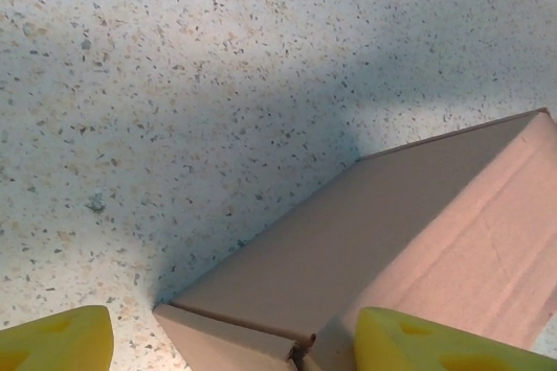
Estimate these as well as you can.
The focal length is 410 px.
Would moving the gripper 3 in in its pointing direction leave it still before the box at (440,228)? True or false?
=> False
Camera view: the box left or right of the gripper?
=> right
